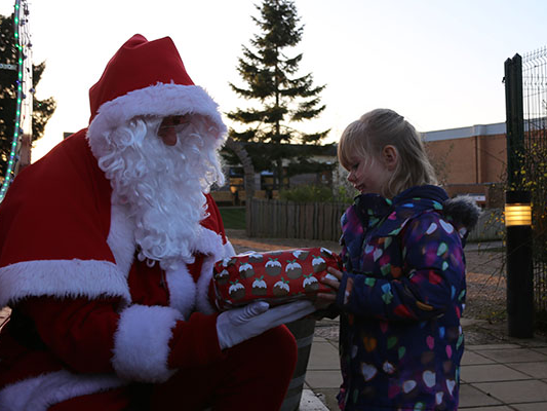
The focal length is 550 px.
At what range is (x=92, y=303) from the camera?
5.74 feet

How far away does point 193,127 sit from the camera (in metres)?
2.36

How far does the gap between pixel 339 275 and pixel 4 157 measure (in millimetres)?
3861

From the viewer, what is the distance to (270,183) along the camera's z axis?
38357 mm

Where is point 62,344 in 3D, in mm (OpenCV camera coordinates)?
(-639, 420, 1675)

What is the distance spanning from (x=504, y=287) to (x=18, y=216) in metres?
7.63

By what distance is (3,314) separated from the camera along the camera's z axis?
12.4ft

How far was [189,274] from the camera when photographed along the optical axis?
2076 mm

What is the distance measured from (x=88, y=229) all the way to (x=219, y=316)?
51cm

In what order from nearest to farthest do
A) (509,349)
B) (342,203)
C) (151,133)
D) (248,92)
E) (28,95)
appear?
(151,133), (28,95), (509,349), (342,203), (248,92)

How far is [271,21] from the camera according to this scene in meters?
27.7

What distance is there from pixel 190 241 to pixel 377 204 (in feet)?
2.36

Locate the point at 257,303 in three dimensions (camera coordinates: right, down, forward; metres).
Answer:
(-0.05, 0.32, 1.78)

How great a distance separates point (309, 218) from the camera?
50.2 feet

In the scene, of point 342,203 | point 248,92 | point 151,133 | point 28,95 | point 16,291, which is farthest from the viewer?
point 248,92

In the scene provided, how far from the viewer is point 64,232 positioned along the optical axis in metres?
1.76

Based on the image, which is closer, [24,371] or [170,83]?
[24,371]

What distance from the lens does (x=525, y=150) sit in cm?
525

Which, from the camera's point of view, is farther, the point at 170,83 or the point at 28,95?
the point at 28,95

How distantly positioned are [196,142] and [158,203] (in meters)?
0.41

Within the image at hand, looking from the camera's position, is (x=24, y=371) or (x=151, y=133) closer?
(x=24, y=371)

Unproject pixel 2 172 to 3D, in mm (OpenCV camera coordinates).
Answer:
(-2381, -293, 4884)

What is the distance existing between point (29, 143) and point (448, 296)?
3306mm
